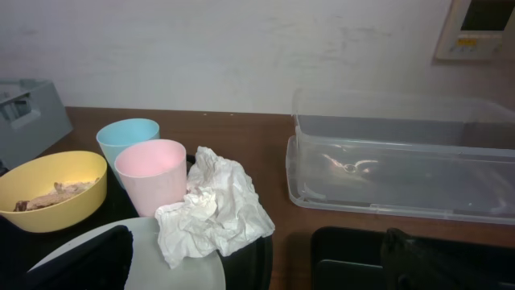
### To move the pink cup near (x=150, y=162) toward the frame edge it is already nearest, should the wrist yaw right or left?
right

### Which side of the gripper, from the camera's view, would a correct description put the pink cup near (x=150, y=162) on, left or right?
left

